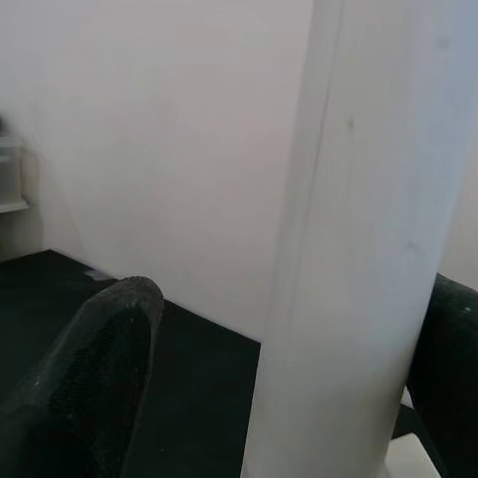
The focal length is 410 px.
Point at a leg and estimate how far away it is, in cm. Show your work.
Location: (369, 228)
Edges: (283, 224), (442, 249)
Apparent span = √((442 - 283)² + (249 - 224)²) = 161 px
Physical span ≈ 2.9 cm
Depth = focal length × physical span / apparent span = 410 × 2.9 / 161 = 7.4 cm
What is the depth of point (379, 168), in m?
0.065
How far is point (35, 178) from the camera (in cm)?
84.0
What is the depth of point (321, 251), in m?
0.071
